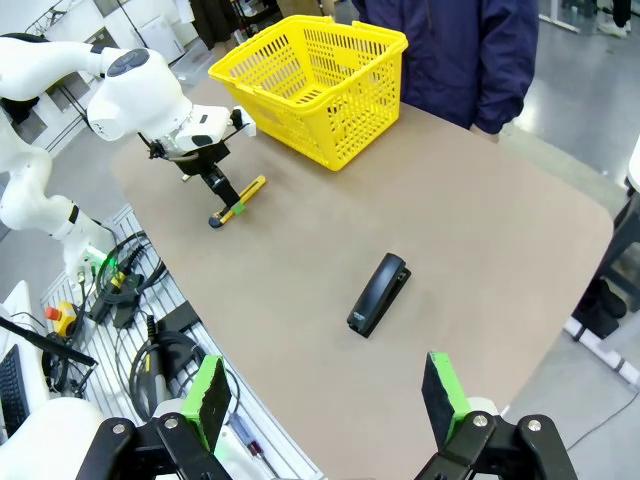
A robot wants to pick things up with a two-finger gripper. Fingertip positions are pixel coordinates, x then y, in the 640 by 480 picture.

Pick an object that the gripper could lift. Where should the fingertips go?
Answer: [[363, 281], [399, 303]]

